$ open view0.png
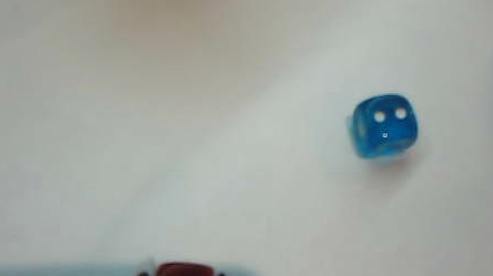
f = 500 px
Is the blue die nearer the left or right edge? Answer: right
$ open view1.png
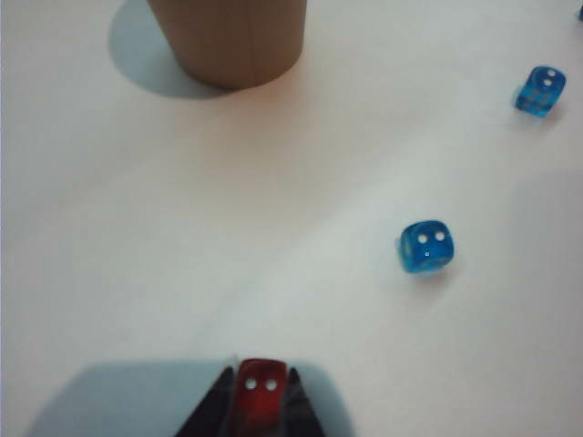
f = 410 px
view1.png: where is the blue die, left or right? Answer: right
